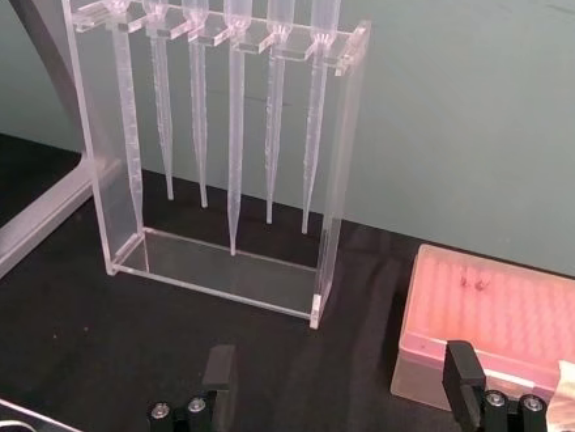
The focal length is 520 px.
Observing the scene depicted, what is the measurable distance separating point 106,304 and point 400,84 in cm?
43.6

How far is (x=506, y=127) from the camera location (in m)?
0.60

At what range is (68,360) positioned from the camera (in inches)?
12.01

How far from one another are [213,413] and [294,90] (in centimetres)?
56.8

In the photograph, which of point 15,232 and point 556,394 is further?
point 15,232

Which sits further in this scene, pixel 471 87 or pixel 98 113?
pixel 471 87

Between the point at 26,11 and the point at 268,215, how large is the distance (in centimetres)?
21.8

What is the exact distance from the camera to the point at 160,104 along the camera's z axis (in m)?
0.30

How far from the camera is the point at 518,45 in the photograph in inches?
21.56

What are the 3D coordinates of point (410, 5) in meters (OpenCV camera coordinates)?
(0.139, -0.237, 0.565)

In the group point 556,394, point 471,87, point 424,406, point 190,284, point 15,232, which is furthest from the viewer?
point 471,87

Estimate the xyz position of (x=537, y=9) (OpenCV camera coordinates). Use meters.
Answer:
(0.263, -0.216, 0.521)

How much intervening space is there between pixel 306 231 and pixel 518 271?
0.15 m

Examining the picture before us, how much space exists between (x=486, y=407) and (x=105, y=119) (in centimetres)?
27.1

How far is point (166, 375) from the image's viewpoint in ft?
0.96

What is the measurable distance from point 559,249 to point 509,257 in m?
0.06

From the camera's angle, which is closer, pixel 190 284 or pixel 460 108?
pixel 190 284

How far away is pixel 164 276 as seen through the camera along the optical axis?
1.165ft

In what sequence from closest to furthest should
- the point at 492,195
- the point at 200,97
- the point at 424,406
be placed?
1. the point at 424,406
2. the point at 200,97
3. the point at 492,195

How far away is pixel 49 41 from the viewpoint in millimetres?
372

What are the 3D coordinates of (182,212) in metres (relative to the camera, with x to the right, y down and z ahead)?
(-0.083, -0.003, 0.409)

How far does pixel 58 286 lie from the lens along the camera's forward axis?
1.185 ft

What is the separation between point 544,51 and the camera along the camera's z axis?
1.772ft
